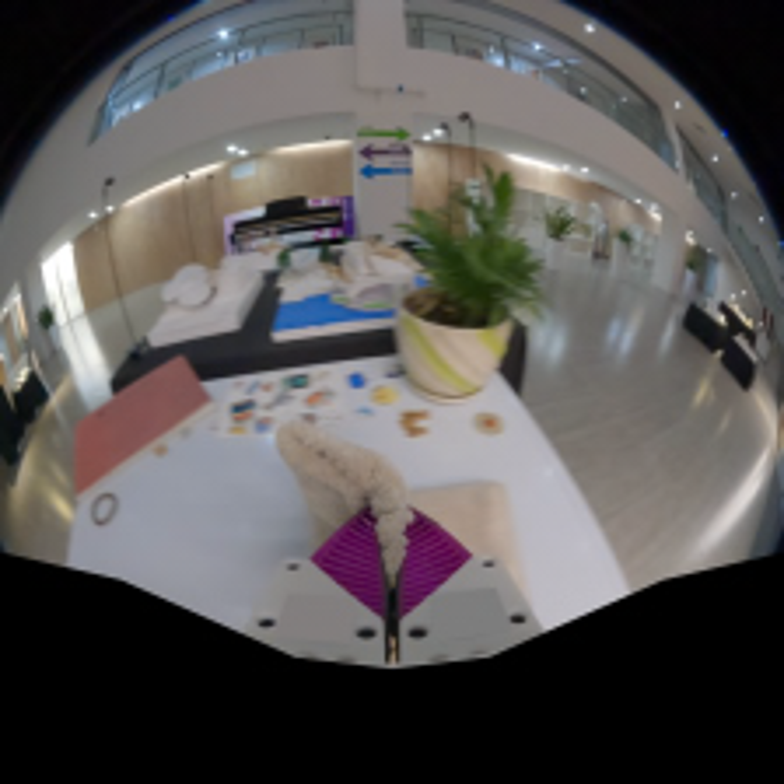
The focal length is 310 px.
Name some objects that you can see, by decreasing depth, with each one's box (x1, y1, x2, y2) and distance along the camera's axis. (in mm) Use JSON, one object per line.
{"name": "potted green plant", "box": [612, 228, 634, 266], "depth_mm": 4167}
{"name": "potted green plant", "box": [542, 206, 578, 270], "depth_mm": 3740}
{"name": "directional arrow sign", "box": [360, 144, 410, 161], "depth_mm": 2543}
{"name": "small colorful sticker", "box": [371, 385, 399, 406], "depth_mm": 517}
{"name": "small colorful sticker", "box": [476, 413, 504, 434], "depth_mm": 464}
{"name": "potted green plant", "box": [396, 168, 542, 402], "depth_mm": 387}

